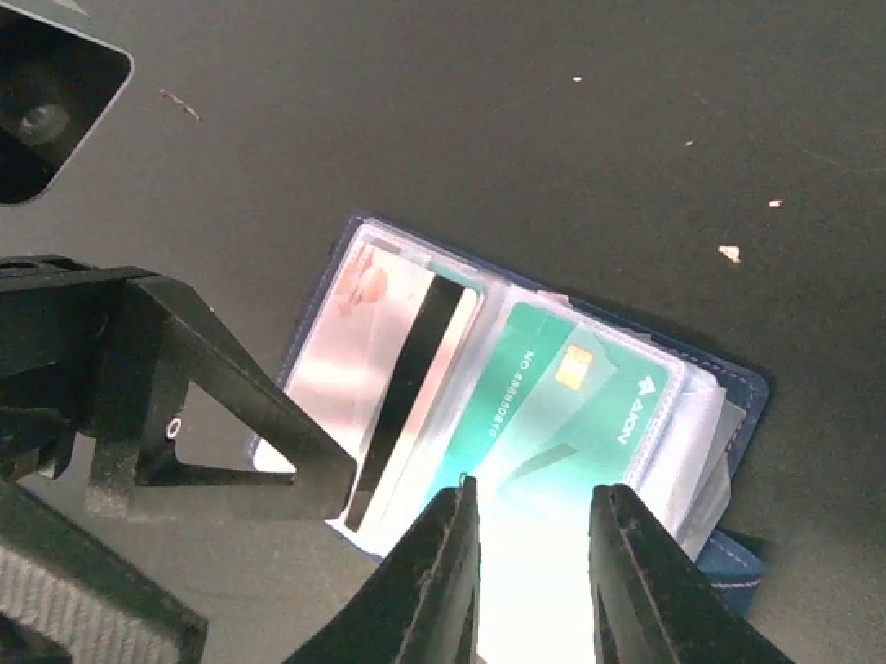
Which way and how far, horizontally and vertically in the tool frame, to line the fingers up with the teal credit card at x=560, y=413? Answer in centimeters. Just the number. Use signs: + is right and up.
0.8, -3.5

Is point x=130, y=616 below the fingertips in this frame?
yes

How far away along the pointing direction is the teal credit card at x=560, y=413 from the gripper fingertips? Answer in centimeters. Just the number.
7.4

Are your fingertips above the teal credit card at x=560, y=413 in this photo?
no

